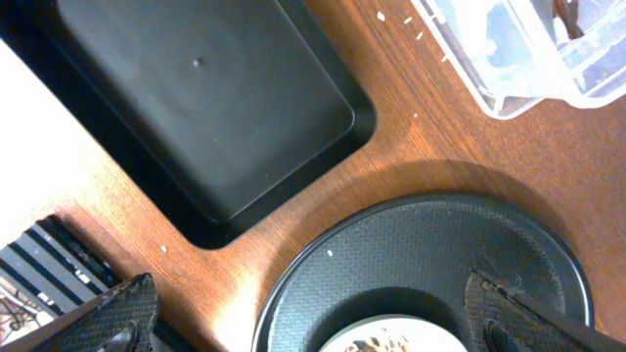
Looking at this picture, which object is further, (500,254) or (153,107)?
(500,254)

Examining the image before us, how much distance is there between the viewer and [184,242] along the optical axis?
12.13 inches

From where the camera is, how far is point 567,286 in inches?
13.46

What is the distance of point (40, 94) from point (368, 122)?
28.4 cm

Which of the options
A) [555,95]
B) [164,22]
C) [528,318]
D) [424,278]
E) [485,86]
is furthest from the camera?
[424,278]

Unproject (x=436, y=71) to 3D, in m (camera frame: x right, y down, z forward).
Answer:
(0.112, -0.097, 0.291)

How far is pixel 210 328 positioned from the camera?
330 mm

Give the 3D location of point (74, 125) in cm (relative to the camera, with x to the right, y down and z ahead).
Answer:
(-21.2, -4.6, 27.8)

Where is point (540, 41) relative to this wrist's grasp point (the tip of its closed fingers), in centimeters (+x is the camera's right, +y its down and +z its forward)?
(13.2, -11.2, 8.7)

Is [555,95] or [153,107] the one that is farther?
[153,107]

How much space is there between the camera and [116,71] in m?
0.270

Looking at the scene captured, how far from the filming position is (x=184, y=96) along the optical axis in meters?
0.278

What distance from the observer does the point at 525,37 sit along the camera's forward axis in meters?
0.192

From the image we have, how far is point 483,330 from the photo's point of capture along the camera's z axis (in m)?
0.086

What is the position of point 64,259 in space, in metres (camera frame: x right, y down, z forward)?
(-0.228, 0.075, 0.286)

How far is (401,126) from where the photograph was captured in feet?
0.981

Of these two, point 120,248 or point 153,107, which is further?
point 120,248

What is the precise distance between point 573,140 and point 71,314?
1.327ft

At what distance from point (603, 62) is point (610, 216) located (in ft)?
0.543

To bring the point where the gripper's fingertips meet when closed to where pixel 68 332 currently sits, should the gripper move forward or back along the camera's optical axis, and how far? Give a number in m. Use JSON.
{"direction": "back", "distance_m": 0.033}

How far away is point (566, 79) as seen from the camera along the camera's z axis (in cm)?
18.9

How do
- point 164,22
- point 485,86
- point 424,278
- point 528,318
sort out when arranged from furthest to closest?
point 424,278
point 485,86
point 164,22
point 528,318

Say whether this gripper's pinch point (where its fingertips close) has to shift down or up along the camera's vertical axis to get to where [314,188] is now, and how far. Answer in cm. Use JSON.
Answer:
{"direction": "up", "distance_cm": 2.3}

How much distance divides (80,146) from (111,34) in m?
0.101

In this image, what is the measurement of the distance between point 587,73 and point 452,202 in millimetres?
168

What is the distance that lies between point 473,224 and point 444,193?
0.052 meters

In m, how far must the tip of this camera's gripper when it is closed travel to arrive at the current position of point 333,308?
0.259
